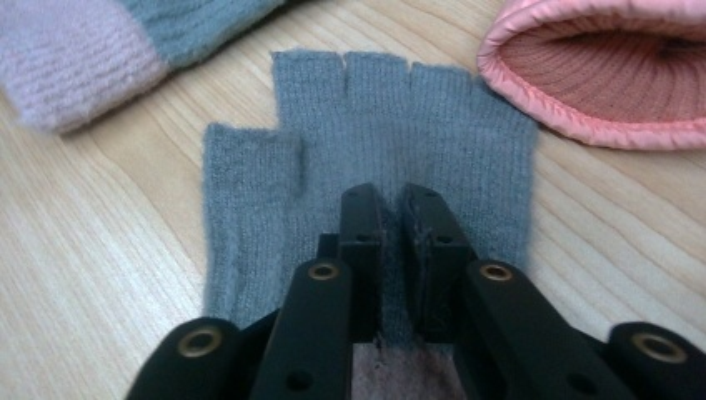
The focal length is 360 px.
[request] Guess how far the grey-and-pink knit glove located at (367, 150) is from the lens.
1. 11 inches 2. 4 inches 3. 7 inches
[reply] 2
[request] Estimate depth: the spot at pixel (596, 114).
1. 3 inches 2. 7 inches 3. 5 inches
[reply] 3
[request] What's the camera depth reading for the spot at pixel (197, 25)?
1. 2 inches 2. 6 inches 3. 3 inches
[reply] 2
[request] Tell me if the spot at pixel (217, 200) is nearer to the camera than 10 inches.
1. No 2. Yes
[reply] 2
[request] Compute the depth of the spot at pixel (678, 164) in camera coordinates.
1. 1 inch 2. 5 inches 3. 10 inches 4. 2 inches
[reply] 2
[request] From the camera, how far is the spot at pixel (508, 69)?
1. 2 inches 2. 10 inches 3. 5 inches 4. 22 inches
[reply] 3
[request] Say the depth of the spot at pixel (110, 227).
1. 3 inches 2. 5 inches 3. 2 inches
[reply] 2
